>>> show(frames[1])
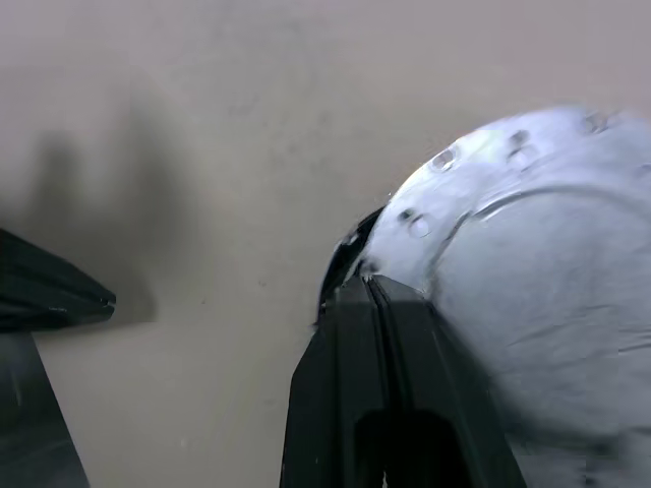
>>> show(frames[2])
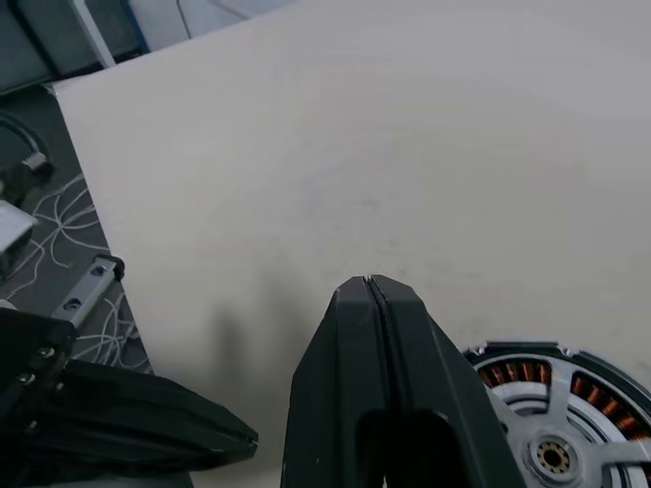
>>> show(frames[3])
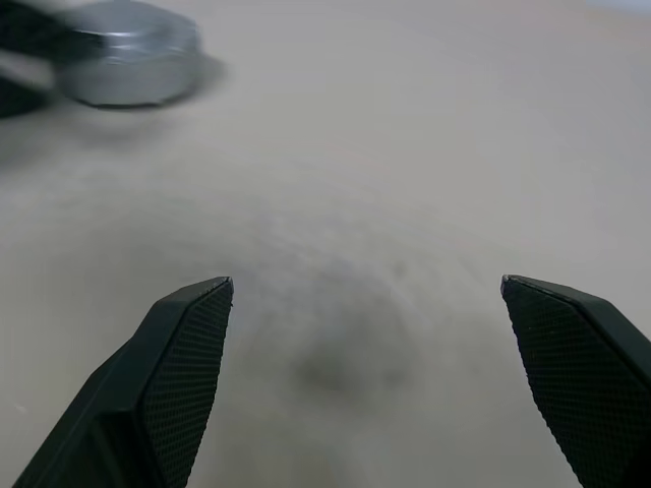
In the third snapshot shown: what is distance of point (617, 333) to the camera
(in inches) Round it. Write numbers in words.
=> three inches
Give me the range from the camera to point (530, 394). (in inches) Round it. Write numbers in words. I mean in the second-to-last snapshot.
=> six inches
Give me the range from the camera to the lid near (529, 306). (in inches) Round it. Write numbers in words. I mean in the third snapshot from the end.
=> three inches
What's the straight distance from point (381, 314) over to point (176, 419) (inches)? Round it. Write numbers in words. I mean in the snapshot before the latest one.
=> four inches
